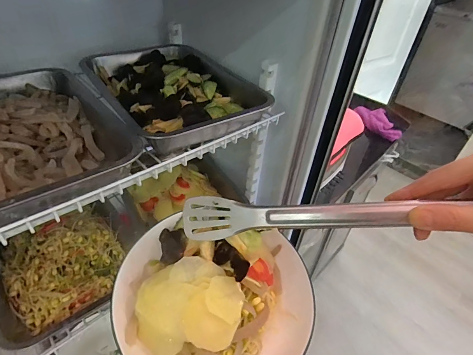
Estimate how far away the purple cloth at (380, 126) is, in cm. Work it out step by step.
Endpoints: (363, 106), (392, 142)
True size ≈ 18.0 cm
Size in pixels = sqrt((392 - 363)^2 + (142 - 106)^2) = 46 px
Focal length ≈ 300 px
Depth = focal length * true size / size in pixels = 300 * 18.0 / 46 = 117.4 cm
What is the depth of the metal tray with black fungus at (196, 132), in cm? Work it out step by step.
Endpoints: (79, 63), (273, 103)
True size ≈ 32.9 cm
Size in pixels = sqrt((273 - 79)^2 + (103 - 63)^2) = 198 px
Depth = focal length * true size / size in pixels = 300 * 32.9 / 198 = 49.8 cm
